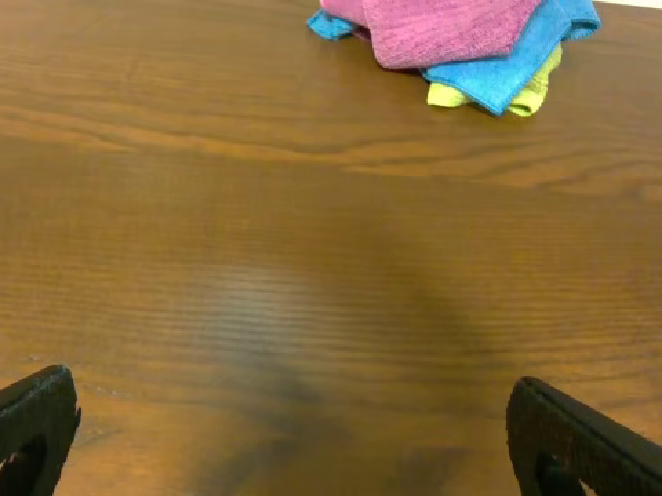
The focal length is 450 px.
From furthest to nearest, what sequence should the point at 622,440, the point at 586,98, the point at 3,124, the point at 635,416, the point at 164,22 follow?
1. the point at 586,98
2. the point at 164,22
3. the point at 3,124
4. the point at 635,416
5. the point at 622,440

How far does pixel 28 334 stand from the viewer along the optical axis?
0.673 ft

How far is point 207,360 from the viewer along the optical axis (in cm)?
21.5

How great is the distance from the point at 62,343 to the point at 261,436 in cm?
10.6

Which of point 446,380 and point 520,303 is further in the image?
point 520,303

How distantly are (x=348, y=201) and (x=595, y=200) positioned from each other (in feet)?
0.60

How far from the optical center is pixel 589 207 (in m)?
0.33

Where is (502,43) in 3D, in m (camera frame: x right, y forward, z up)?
(0.130, 0.351, 0.156)

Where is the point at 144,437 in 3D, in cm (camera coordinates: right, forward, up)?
(-8.2, 18.9, -8.3)

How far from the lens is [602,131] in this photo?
1.290ft

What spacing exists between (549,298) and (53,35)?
0.43m

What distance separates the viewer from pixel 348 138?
1.096 feet

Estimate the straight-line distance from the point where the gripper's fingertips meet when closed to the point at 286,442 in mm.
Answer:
118

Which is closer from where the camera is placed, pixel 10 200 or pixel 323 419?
pixel 323 419

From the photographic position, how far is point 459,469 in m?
0.21

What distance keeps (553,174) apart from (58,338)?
344 mm

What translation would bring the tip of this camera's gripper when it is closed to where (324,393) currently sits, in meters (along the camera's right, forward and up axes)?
(0.006, 0.121, -0.036)

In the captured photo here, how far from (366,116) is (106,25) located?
0.25 metres

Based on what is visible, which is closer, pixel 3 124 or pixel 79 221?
pixel 79 221

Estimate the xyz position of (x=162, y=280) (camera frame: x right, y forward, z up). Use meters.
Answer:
(-0.092, 0.236, -0.018)

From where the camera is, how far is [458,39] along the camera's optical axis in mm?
359

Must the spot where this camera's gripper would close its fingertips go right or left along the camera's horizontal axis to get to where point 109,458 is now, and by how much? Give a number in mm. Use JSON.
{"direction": "left", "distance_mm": 85}

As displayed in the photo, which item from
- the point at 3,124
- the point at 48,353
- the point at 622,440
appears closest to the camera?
the point at 622,440

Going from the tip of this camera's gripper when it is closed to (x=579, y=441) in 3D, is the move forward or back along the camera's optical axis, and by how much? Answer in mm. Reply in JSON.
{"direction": "back", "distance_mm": 20}

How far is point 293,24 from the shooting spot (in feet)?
1.40

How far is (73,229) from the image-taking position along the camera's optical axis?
0.805 ft

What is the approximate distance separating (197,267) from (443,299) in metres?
0.14
